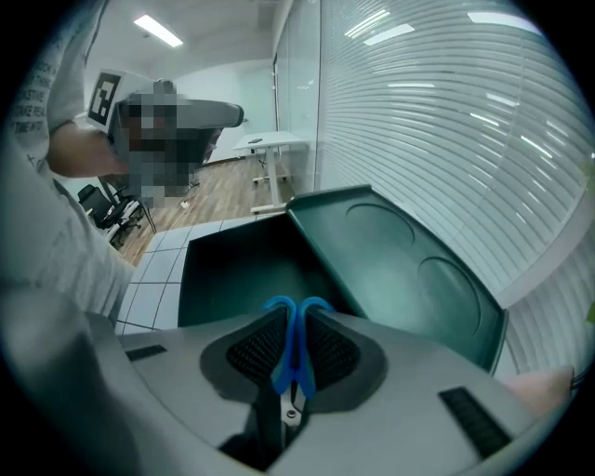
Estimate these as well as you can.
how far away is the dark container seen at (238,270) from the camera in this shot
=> 17.3 cm.
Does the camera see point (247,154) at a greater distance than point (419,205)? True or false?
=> True.
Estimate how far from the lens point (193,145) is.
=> 12.5 cm.
